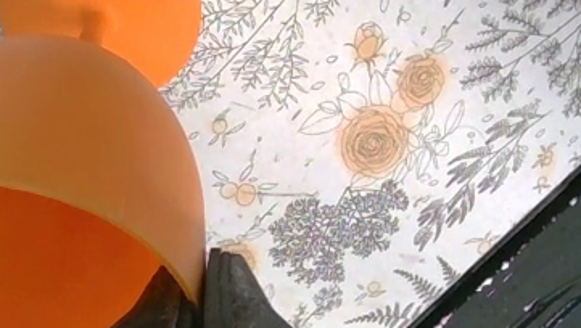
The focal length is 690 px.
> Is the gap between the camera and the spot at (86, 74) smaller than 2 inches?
No
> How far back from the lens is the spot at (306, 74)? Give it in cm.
37.3
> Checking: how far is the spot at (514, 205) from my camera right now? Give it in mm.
432
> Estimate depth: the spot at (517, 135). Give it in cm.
41.9
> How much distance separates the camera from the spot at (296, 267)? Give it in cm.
40.4
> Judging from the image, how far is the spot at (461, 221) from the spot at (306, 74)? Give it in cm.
13.5
